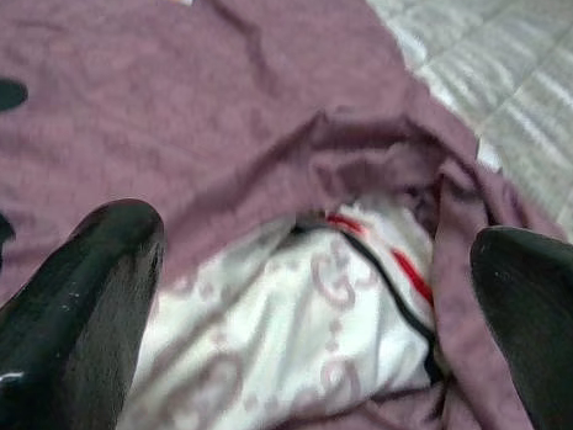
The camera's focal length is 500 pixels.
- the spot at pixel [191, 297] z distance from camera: 18.6cm
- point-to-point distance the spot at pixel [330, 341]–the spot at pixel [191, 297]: 6.8cm
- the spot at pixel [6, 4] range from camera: 48.2cm
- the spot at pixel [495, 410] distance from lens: 19.2cm
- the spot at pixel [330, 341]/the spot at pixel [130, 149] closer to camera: The spot at pixel [330, 341]
